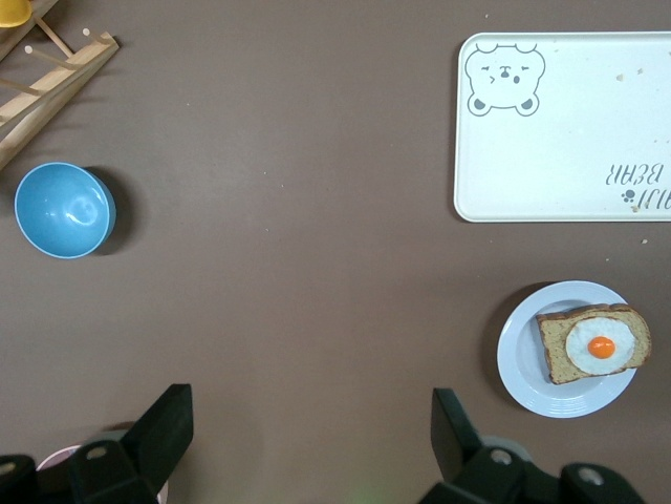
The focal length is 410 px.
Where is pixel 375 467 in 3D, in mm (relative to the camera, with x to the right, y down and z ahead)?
(62, 356, 681)

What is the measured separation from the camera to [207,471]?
2.246 feet

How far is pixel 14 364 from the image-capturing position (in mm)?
658

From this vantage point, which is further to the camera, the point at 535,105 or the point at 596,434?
the point at 596,434

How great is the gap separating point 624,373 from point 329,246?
0.501 metres

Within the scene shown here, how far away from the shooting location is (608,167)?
1.981ft

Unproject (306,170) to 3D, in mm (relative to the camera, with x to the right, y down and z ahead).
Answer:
(-48, -129, 610)

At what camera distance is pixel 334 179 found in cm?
61.2

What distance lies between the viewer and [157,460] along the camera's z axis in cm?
12.3

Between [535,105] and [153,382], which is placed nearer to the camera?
[535,105]

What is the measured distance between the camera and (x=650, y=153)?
0.600 metres

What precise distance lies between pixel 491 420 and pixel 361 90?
0.562 m

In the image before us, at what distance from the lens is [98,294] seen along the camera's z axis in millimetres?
640

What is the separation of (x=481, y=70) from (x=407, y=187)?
0.197 meters

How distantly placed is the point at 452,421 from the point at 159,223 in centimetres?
59.6

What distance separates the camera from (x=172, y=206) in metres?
0.619
